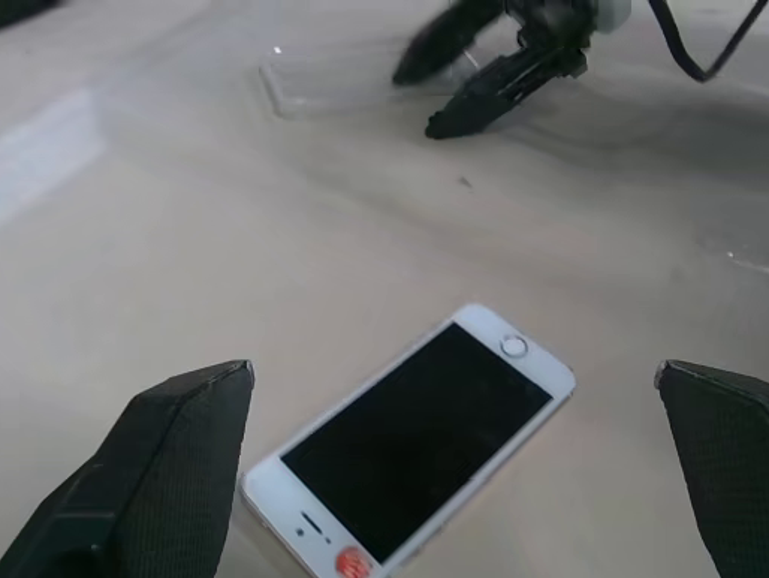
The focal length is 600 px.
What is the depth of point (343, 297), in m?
0.23
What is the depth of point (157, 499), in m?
0.07
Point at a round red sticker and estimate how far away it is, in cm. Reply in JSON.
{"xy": [353, 568], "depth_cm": 17.0}
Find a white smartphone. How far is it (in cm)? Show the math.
Location: (374, 478)
Edge pixels: (362, 386), (465, 501)
Size in the image = √((465 - 362)² + (501 - 386)²) = 154 px
Real size ≈ 5.2 cm
Depth = focal length · real size / size in the image = 600 · 5.2 / 154 = 20.3 cm
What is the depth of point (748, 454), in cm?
7.5
